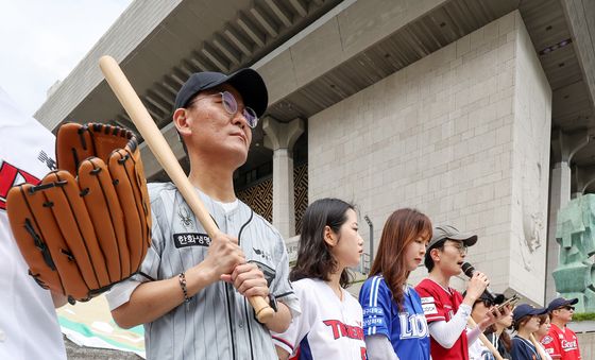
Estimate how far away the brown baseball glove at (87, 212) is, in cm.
103.4
